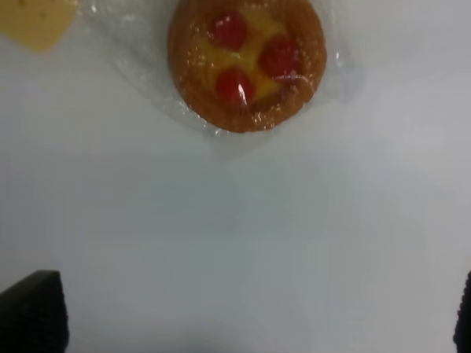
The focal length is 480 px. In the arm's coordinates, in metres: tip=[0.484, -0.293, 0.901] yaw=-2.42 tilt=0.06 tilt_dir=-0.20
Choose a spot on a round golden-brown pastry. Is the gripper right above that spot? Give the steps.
Round golden-brown pastry: at (247, 57)
Going straight down, the gripper lands at: (259, 148)
Offset right in the picture ≈ -0.007 m
Offset up in the picture ≈ 0.050 m
Picture right, in the arm's axes = (cos(yaw), sin(yaw)) = (cos(-2.42), sin(-2.42)) = (-0.751, -0.661)
Picture up, in the arm's axes = (-sin(yaw), cos(yaw)) = (0.661, -0.751)
Move = offset right * picture right + offset up * picture up = -0.007 * (-0.751, -0.661) + 0.050 * (0.661, -0.751) = (0.038, -0.033) m
Goal = tip + move = (0.484, -0.293) + (0.038, -0.033) = (0.522, -0.326) m
Length of the move = sqrt(0.038^2 + (-0.033)^2) = 0.050 m
Lined up (within 0.02 m)? 0.050 >= 0.02, so no
